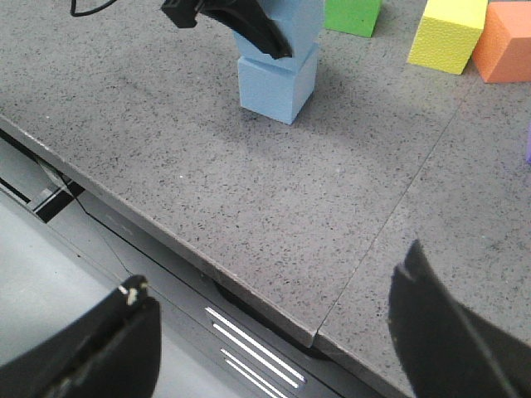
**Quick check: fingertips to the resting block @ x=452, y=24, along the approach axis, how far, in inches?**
13.9in forward.

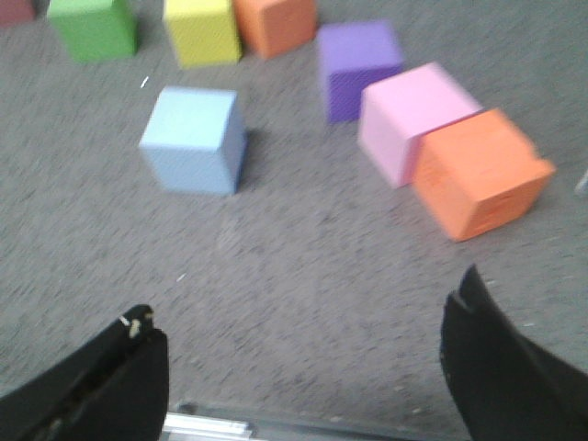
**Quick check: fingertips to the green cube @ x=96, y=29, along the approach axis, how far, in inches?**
15.0in forward.

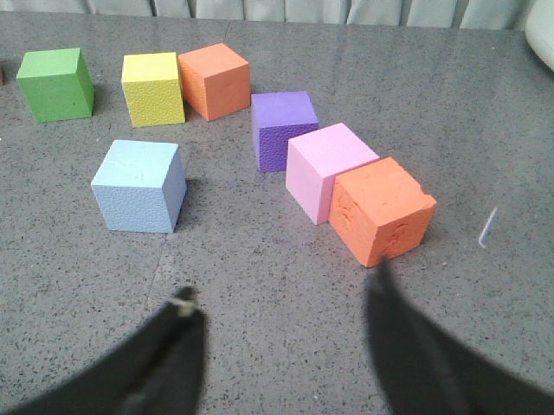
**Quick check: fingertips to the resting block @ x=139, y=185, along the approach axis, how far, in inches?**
9.3in forward.

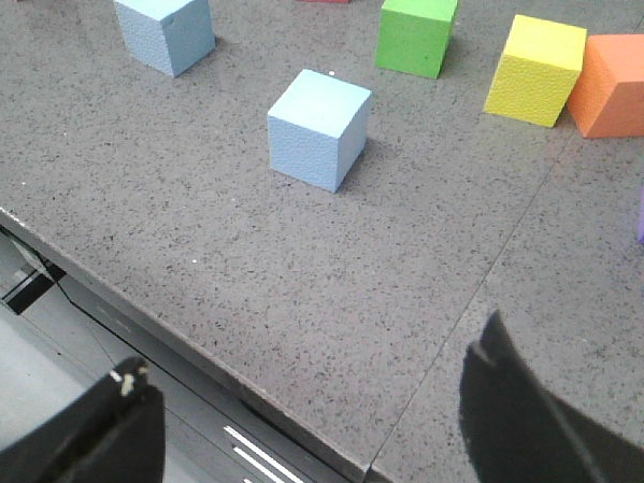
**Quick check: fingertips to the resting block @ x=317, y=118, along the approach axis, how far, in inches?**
11.6in forward.

